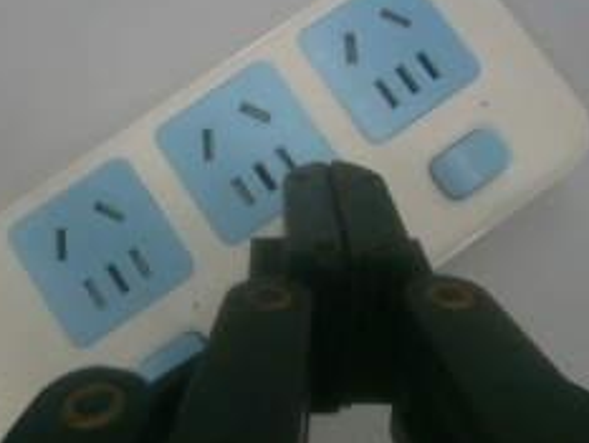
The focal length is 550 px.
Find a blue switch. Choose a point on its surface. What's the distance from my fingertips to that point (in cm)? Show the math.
Where the fingertips would meet: at (323, 201), depth ~ 11.2 cm
Blue switch: at (471, 163), depth ~ 13.0 cm
Forward = object depth - fingertip depth = 13.0 - 11.2 = 1.8 cm
Right of the fingertips ~ 3.7 cm
Down from the fingertips ~ -0.8 cm
Straight-line distance = sqrt(forward**2 + right**2 + down**2) = sqrt(1.8**2 + 3.7**2 + (-0.8)**2) = 4.2 cm
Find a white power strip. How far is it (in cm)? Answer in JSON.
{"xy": [400, 82], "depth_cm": 13.4}
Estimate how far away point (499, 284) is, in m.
0.16
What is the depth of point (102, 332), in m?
0.13
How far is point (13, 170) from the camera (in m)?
0.16
